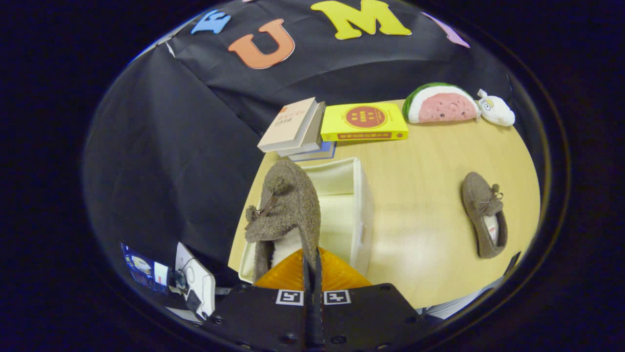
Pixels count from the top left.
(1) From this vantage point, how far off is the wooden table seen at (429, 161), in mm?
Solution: Somewhere near 348mm.
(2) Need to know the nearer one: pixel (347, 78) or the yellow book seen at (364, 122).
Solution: Going with the yellow book seen at (364, 122).
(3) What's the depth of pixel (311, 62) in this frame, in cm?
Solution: I'd say 54.4cm.
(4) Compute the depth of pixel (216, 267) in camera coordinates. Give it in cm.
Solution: Pixel (216, 267) sits about 72.1cm away.
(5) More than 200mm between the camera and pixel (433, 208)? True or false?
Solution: True
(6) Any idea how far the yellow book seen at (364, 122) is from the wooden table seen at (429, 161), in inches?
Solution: About 9.5in, straight-line.
